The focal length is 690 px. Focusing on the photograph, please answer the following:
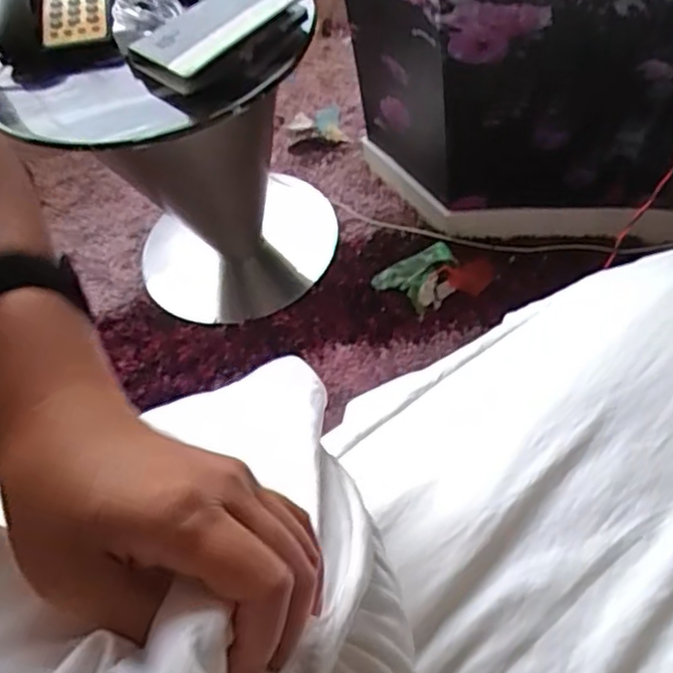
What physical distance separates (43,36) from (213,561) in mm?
887

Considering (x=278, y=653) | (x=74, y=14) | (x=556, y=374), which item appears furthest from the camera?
(x=74, y=14)

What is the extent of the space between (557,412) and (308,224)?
0.959 metres

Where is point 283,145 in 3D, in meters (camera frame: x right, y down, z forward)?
(-0.110, -0.404, 1.442)

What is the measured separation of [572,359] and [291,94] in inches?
43.37

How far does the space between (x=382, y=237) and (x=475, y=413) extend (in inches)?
30.45

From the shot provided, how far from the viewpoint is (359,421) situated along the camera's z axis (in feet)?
2.201

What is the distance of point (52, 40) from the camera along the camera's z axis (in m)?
0.918

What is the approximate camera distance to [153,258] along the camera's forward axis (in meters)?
1.316

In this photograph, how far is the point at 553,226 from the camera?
125.0cm

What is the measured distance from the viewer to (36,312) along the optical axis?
0.993 ft

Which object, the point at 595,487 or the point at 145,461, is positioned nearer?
the point at 145,461

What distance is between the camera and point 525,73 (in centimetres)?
97.0

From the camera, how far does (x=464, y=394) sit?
64.1 cm

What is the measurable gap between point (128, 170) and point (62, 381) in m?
0.858

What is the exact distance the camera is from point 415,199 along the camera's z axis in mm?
1317

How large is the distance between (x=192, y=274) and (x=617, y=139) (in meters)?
0.805

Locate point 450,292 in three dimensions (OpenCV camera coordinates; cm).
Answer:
(20.9, -8.1, 123.0)

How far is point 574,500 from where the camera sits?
0.543m

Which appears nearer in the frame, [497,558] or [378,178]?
[497,558]

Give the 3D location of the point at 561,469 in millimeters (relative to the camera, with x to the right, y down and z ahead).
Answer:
(185, 108, 557)

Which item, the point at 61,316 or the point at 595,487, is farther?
the point at 595,487

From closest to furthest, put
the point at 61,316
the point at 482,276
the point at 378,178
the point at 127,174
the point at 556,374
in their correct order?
the point at 61,316, the point at 556,374, the point at 127,174, the point at 482,276, the point at 378,178
